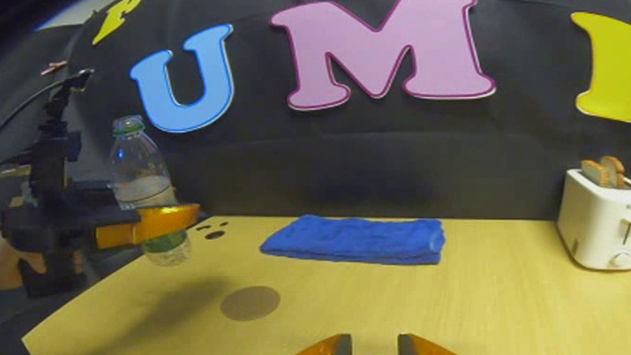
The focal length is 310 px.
Question: How much is the distance from the yellow wooden counter @ (484, 309) to the spot at (477, 252)?
Answer: 0.162 m

Question: How much is the distance from the spot at (373, 251) to the spot at (584, 117)?
Answer: 0.509 m

Question: How much is the distance from the spot at (210, 314) to the spot at (216, 148)?
Answer: 0.431 m

Question: How much is the distance from the spot at (217, 75) to the spot at (308, 340)?
Answer: 0.601 m

Question: depth of the yellow wooden counter @ (484, 309)
Answer: 0.304 m

Question: Please verify whether the lens is less than 0.42 m from the spot at (216, 148). (Y/N)
Answer: N

